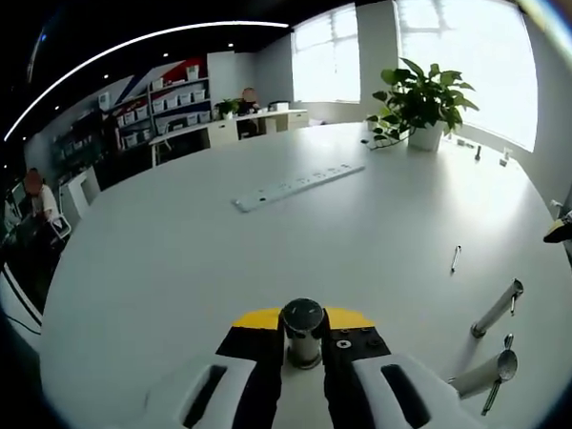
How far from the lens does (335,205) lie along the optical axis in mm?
298

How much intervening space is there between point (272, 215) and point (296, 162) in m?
0.24

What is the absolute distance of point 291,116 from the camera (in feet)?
9.53

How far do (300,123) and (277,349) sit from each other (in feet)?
10.90

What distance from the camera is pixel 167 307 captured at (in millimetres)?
160

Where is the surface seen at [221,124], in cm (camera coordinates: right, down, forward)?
(-86.6, -119.5, 240.8)

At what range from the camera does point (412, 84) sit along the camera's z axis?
19.92 inches

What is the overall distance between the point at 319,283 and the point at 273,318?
0.308 ft

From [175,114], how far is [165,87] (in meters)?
0.80

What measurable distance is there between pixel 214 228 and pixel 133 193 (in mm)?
384

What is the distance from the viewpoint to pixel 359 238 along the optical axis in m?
0.23

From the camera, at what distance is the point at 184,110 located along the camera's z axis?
3.97m

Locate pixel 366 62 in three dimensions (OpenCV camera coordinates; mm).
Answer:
(1058, -2110, 2033)

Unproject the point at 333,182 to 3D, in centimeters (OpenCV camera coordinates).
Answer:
(8.8, -6.0, 37.0)

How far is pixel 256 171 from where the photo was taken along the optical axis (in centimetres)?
45.7

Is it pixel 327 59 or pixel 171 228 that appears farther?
pixel 327 59

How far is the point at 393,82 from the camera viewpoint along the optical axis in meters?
0.56

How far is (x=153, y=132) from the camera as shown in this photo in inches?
147.78

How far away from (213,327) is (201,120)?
17.141ft

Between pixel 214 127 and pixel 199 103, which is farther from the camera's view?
pixel 199 103

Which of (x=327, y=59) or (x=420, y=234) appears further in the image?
(x=327, y=59)

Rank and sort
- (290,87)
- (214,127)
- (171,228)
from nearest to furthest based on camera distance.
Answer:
(171,228) < (214,127) < (290,87)

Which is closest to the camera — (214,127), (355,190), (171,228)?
(171,228)
